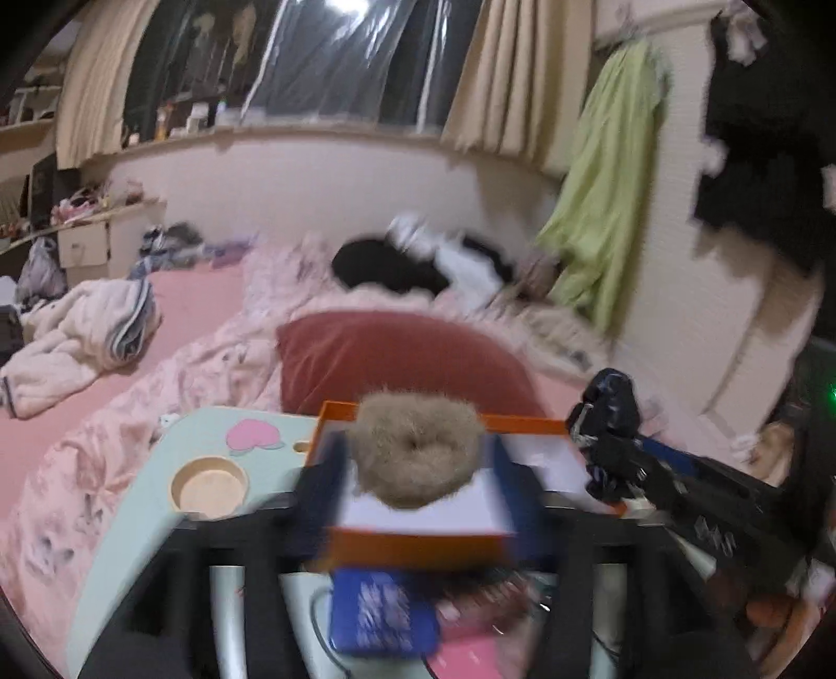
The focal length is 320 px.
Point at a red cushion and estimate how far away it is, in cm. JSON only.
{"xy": [397, 360], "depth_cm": 37.5}
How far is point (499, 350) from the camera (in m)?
0.443
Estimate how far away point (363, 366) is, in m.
0.364
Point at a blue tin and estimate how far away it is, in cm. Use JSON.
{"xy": [382, 617], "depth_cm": 14.5}
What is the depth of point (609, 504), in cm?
15.9
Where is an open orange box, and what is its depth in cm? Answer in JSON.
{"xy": [408, 543], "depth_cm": 16.4}
